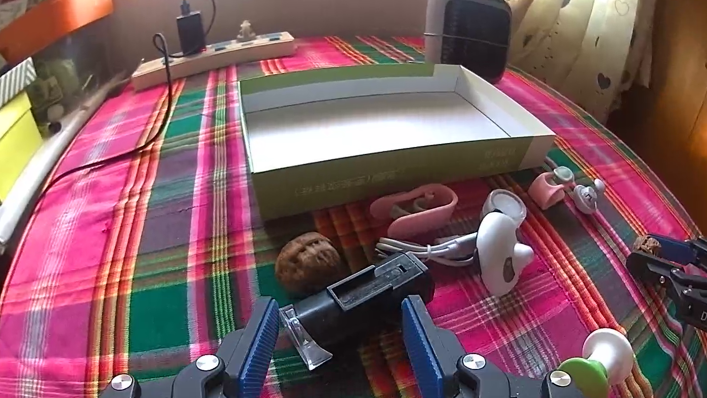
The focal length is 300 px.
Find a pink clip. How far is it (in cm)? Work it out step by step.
Pixel: (433, 205)
Edge pixels: (410, 191), (421, 233)
Apparent span = sqrt((421 - 410)**2 + (233 - 191)**2) = 43 px
True span ~ 2.5 cm
Distance = focal length * true span / apparent span = 300 * 2.5 / 43 = 17.4 cm
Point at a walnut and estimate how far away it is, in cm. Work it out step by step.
Pixel: (310, 263)
Edge pixels: (278, 280), (335, 248)
Apparent span = sqrt((335 - 278)**2 + (280 - 248)**2) = 65 px
True span ~ 3.0 cm
Distance = focal length * true span / apparent span = 300 * 3.0 / 65 = 13.8 cm
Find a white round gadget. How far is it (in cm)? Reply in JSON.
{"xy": [504, 256], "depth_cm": 13.3}
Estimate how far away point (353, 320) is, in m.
0.115
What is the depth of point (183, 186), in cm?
19.7
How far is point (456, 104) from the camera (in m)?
0.289
